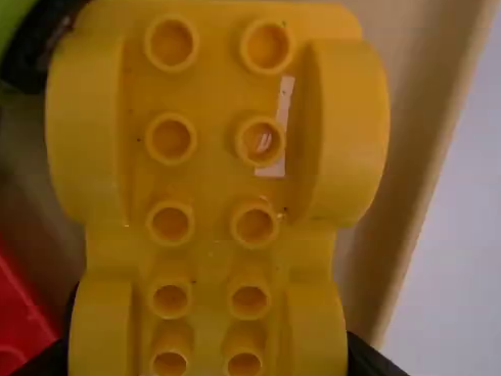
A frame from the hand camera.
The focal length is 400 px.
fingertips to the yellow block near column 209, row 293	Right 1mm, up 21mm, back 3mm
lateral gap from the fingertips to the tray near column 424, row 13	Right 48mm
Up or down in image to aim the fingers at the tray near column 424, row 13	Up
camera-to-tray near column 424, row 13 distance	87mm
